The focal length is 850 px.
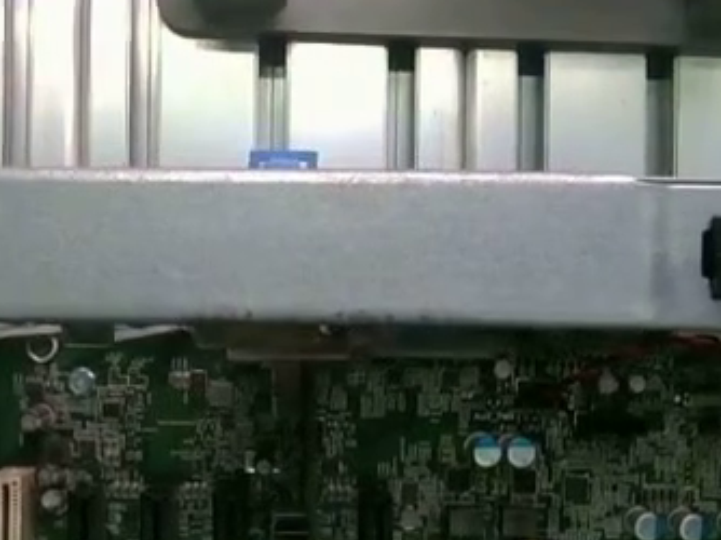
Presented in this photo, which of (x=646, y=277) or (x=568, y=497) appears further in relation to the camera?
(x=568, y=497)

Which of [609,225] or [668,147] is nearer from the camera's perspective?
[609,225]

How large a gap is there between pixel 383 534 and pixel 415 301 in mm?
161

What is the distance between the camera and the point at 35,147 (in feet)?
0.836

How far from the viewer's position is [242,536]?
0.771ft

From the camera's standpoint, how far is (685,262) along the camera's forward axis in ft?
0.319

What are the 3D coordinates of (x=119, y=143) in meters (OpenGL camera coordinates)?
(-0.074, 0.039, -0.258)

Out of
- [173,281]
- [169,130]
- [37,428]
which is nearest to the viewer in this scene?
[173,281]

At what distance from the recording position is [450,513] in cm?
24.0

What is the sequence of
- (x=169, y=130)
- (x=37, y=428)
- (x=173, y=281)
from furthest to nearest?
(x=169, y=130), (x=37, y=428), (x=173, y=281)

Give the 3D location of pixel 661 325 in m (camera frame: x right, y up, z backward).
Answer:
(0.033, -0.006, -0.097)

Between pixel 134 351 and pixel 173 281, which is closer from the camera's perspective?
pixel 173 281

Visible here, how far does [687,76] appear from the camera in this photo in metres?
0.278

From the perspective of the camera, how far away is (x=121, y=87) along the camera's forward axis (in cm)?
25.9

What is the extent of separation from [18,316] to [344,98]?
0.621 feet

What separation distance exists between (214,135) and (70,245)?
6.96 inches

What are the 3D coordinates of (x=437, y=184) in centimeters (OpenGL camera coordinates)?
(0.8, 0.9, -9.4)

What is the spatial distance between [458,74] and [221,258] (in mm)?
195

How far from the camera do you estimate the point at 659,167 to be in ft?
0.906

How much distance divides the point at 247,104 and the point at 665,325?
18.8 centimetres

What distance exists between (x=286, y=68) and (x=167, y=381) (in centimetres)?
10.4

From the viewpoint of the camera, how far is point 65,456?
0.761ft

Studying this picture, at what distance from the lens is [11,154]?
25.4 centimetres
